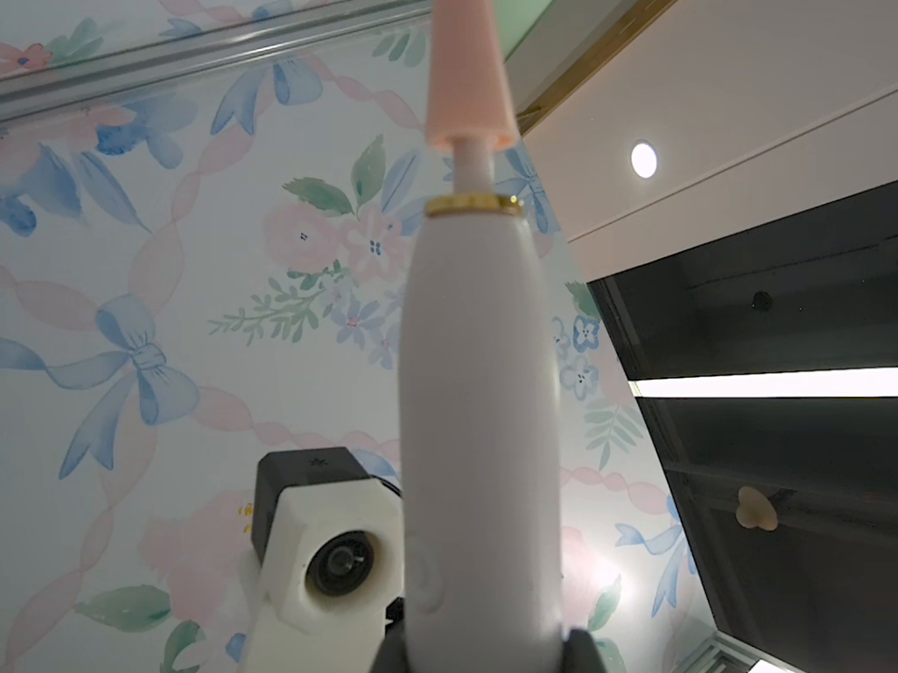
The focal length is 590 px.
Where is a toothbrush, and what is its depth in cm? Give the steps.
Position in the image: (479, 374)
Opposite edges: (403, 316), (548, 312)
Size in pixels = √((548 − 403)² + (316 − 312)²) = 145 px
Real size ≈ 2.0 cm
Depth = focal length × real size / size in pixels = 590 × 2.0 / 145 = 8.1 cm
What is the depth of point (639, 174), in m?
2.07
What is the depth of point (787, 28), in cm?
150.2
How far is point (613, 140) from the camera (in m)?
2.09
